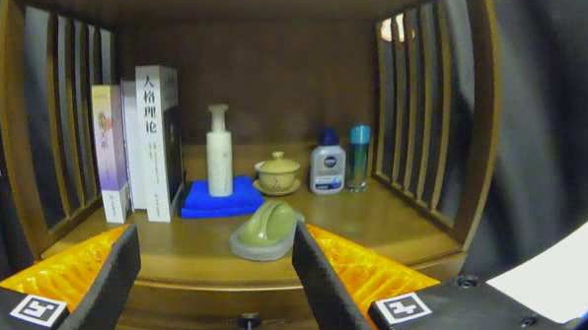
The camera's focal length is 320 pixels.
Question: Depth estimate for the drawer at pixel x=214, y=312, please. I need it in centimetres.
Answer: 33.2

Question: Depth estimate for the spot at x=350, y=203, please. I need it in centimetres.
Answer: 55.3

Question: Depth estimate for the white pump bottle at pixel x=220, y=150, please. I need it in centimetres.
Answer: 52.5

Question: Depth estimate for the blue cloth at pixel x=212, y=207, please. I need it in centimetres.
Answer: 49.0

Question: Depth estimate for the lidded cup at pixel x=278, y=173, please. I need it in centimetres.
Answer: 55.9

Question: Depth estimate for the back stand books at pixel x=147, y=141, please. I need it in centimetres.
Answer: 41.7

